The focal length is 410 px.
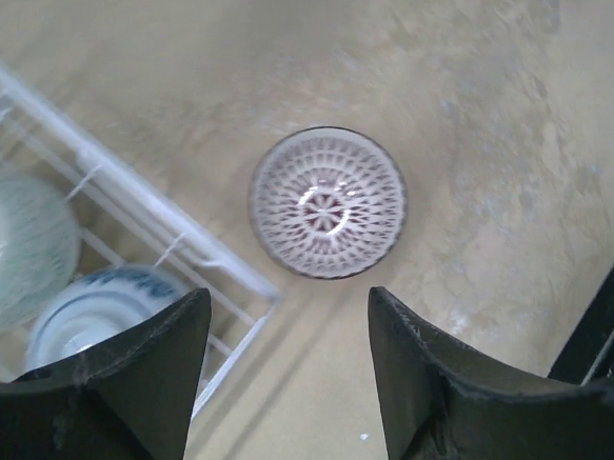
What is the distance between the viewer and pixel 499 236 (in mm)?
361

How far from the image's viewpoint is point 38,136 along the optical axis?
35.6 cm

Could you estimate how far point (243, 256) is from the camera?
0.348m

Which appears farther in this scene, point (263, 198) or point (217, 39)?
point (217, 39)

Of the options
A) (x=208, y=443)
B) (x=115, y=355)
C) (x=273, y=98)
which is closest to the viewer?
(x=115, y=355)

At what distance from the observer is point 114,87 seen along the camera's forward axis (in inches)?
14.43

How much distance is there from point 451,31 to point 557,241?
223 millimetres

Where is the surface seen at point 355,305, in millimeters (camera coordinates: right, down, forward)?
(41, 64, 345)

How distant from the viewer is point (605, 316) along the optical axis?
35.3 centimetres

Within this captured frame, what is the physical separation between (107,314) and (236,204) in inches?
5.69

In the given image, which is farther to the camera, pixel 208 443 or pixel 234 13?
pixel 234 13

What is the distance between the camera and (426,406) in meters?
0.080

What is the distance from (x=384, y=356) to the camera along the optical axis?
119 millimetres

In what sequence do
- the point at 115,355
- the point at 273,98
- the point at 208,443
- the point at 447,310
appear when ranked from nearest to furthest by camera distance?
the point at 115,355, the point at 208,443, the point at 447,310, the point at 273,98

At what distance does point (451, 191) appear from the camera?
1.199 ft

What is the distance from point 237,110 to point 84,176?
0.144 m

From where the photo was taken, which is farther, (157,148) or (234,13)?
(234,13)

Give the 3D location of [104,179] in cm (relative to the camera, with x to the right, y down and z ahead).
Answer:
(-17.4, -4.4, 35.3)

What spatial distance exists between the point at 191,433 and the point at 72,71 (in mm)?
330

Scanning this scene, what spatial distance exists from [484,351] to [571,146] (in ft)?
0.684

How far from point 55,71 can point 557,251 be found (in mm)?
479

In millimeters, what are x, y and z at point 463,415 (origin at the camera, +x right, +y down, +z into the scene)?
(24, 28, 61)

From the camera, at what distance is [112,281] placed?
260 mm
